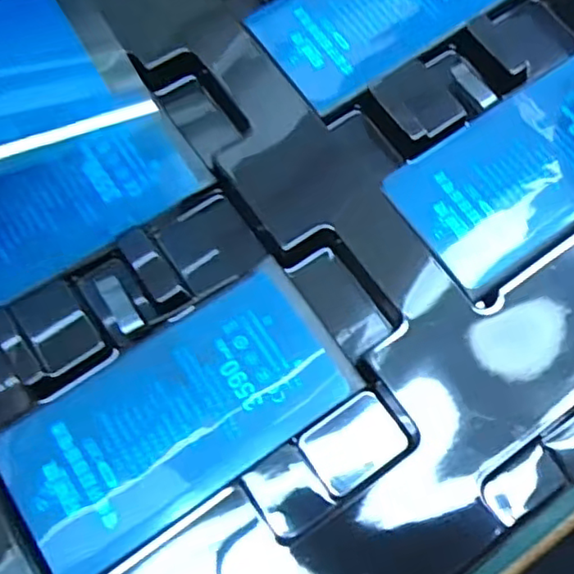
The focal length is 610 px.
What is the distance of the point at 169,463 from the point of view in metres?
0.155

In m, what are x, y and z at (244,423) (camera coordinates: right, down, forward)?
(-0.010, 0.035, 0.156)

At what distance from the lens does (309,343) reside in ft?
0.532

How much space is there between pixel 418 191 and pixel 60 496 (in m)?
0.124

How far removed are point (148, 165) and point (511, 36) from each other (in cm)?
12.0

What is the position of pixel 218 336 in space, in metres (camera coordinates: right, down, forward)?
(-0.017, 0.013, 0.165)

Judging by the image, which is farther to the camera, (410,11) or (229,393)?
(410,11)

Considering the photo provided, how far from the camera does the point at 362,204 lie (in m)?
0.173

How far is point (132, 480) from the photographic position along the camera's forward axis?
0.154 m

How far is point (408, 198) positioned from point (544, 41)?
0.073 meters

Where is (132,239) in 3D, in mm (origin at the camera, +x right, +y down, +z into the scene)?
(-41, -13, 174)

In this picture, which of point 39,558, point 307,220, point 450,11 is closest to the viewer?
point 39,558

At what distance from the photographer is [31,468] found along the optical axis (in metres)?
0.157

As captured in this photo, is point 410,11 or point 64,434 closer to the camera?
point 64,434

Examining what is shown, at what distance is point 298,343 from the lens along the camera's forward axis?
0.163 metres

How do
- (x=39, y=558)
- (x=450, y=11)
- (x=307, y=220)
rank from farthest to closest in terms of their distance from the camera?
(x=450, y=11), (x=307, y=220), (x=39, y=558)

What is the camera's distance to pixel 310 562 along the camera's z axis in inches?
5.73

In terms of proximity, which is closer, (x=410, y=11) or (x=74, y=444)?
(x=74, y=444)

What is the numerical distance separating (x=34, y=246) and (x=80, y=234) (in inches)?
0.50

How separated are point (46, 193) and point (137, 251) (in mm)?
34

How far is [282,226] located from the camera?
172 millimetres

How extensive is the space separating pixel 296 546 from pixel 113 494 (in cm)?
4.6

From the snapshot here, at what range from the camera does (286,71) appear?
19.2cm
